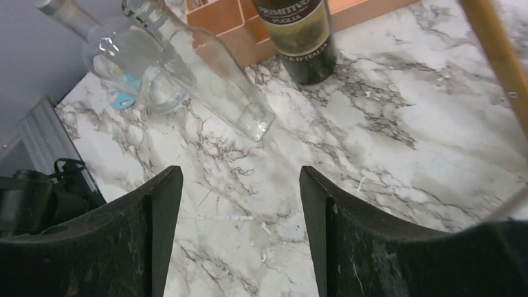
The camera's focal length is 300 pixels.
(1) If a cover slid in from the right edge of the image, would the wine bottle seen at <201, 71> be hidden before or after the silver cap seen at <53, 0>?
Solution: before
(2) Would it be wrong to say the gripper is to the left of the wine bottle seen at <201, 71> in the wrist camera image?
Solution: yes
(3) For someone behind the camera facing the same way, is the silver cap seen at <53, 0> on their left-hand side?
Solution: yes
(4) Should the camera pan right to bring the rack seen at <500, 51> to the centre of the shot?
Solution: yes
